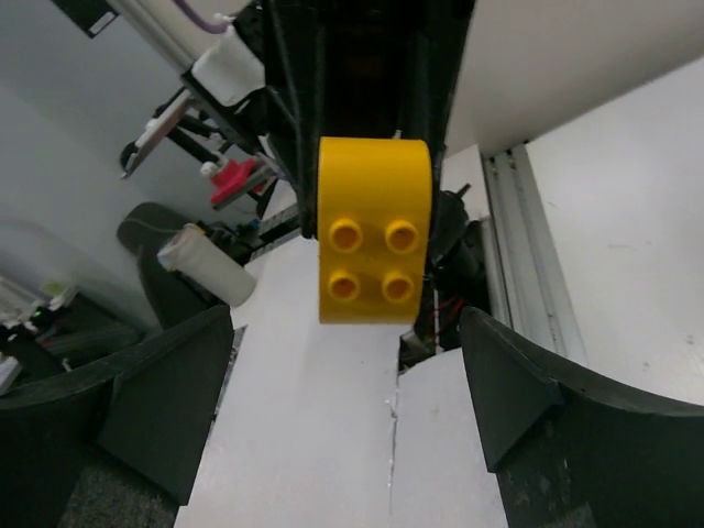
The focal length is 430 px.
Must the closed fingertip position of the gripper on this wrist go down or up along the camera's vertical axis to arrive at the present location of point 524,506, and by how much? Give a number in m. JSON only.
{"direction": "down", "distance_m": 0.032}

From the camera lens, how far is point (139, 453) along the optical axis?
0.087 meters

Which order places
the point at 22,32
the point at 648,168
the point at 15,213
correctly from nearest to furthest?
the point at 648,168 < the point at 22,32 < the point at 15,213

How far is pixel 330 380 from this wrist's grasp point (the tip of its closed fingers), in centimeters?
48.7

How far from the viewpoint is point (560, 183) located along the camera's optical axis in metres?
0.577

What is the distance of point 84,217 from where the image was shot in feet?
8.454

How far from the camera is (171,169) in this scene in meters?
2.628

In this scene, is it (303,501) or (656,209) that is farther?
(303,501)

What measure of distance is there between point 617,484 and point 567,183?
0.576m

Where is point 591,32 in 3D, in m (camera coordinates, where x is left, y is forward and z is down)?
(-0.326, 0.606, -0.324)

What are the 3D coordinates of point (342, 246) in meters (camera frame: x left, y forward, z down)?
(0.006, 0.126, -0.004)

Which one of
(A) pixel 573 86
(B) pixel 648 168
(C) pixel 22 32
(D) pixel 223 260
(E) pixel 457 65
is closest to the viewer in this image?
(E) pixel 457 65

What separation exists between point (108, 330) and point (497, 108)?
289.9 cm

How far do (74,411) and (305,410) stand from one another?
0.568 metres

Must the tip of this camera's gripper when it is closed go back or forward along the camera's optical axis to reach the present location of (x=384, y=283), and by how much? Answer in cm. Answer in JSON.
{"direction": "back", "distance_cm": 1.8}

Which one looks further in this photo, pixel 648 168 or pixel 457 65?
pixel 648 168

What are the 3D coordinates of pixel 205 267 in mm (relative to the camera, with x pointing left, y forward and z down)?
(316, 868, 14)

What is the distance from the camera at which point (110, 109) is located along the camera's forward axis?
2193 millimetres

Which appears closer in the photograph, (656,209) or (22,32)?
(656,209)

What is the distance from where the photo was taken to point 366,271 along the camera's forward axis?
0.131 m

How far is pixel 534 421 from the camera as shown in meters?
0.083

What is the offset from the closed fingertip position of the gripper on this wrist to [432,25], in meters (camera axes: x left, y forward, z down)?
(-0.031, 0.001, -0.101)

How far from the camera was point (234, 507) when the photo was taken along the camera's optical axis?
0.571 m

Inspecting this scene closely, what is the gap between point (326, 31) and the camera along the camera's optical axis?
149mm

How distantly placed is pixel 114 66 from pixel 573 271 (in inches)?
91.39

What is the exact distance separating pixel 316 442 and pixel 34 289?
3.123m

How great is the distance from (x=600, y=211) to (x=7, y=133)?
281.6 centimetres
